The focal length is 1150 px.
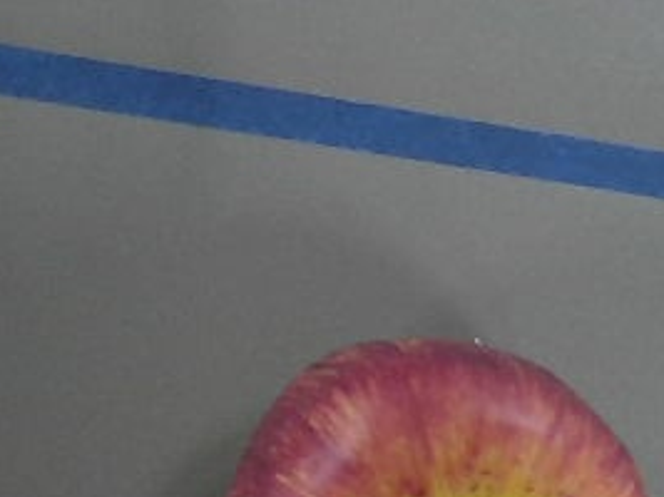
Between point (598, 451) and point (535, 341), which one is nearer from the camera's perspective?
point (598, 451)

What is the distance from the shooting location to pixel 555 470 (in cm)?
16.3

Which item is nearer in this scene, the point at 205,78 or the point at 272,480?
the point at 272,480

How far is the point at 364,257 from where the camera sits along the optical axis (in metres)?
0.225

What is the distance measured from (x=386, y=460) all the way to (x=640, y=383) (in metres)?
0.084

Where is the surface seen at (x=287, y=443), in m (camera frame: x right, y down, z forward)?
(-0.007, 0.028, 0.167)

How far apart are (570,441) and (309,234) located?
7.8 centimetres

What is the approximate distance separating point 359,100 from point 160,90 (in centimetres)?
3.8

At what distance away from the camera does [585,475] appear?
0.164 m

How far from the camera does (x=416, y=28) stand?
0.756 feet

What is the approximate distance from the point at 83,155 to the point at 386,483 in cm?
9.8

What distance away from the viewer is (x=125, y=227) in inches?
8.79

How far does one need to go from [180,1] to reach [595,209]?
0.091 meters

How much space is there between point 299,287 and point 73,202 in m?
0.046

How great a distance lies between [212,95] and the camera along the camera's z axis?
22.6 centimetres

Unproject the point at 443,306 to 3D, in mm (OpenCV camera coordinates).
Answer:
(22, 11, 225)

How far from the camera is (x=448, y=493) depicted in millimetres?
162

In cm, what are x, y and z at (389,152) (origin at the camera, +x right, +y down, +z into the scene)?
(1.1, -1.9, 22.7)

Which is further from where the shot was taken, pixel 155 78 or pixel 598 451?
pixel 155 78

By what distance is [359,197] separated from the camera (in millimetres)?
226

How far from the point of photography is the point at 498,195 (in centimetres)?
22.8
